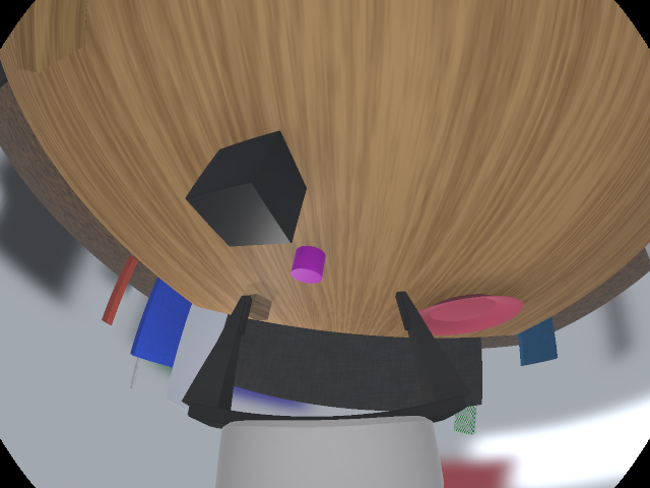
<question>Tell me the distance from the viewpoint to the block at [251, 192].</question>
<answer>10.0 cm</answer>
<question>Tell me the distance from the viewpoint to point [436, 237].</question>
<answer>17.7 cm</answer>
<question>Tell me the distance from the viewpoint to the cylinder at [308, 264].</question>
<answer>20.2 cm</answer>
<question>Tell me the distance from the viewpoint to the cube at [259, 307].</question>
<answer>34.2 cm</answer>
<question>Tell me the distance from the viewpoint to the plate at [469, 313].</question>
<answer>30.1 cm</answer>
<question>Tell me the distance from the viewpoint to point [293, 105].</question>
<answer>10.6 cm</answer>
